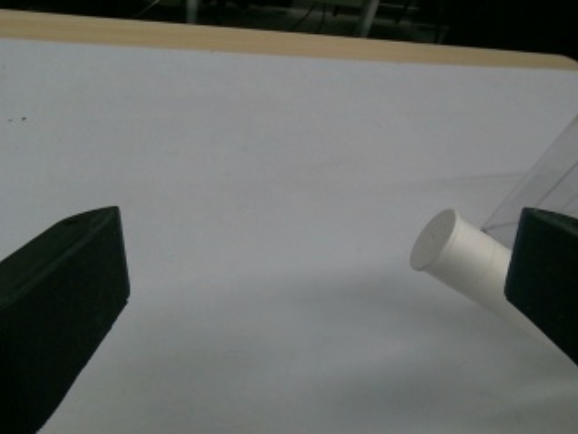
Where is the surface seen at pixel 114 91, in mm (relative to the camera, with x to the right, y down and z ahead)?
(-128, -92, 287)

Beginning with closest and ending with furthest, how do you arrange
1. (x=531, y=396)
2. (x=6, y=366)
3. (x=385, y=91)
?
(x=6, y=366) < (x=531, y=396) < (x=385, y=91)

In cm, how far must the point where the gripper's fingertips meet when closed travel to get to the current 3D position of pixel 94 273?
6.0

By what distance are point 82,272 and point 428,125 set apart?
1.084 feet

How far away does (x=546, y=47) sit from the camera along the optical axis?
106.9 cm

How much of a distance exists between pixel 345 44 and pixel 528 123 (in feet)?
0.73

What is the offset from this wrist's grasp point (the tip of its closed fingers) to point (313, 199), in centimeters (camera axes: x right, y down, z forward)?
(0.5, -1.3, 14.2)

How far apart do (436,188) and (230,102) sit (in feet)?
0.56

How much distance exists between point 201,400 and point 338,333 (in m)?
0.07

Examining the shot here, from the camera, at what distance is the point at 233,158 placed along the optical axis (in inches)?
10.39

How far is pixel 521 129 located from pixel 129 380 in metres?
0.40

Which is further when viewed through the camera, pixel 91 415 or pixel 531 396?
pixel 531 396

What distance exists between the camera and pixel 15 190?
0.21m

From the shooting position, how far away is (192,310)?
187 millimetres

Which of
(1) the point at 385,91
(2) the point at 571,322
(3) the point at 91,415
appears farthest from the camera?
(1) the point at 385,91

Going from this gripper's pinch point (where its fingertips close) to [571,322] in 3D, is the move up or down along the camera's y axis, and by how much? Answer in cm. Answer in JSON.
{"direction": "down", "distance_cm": 1.9}

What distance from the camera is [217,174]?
25.1cm

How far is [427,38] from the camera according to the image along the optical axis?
2101 mm

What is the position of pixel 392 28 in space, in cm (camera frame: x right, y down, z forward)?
(56.1, -102.1, 210.9)

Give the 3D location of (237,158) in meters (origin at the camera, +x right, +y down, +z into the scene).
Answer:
(-0.035, -0.040, 0.265)

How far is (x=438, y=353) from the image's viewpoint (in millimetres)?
198

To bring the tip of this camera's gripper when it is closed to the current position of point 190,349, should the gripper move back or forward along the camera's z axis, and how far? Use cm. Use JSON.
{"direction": "forward", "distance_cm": 6.2}

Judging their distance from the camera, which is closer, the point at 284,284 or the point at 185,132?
the point at 284,284

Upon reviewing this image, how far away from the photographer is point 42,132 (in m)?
0.24

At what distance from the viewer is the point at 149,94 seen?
29.2 cm

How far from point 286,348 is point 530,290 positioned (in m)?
0.12

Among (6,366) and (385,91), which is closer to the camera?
(6,366)
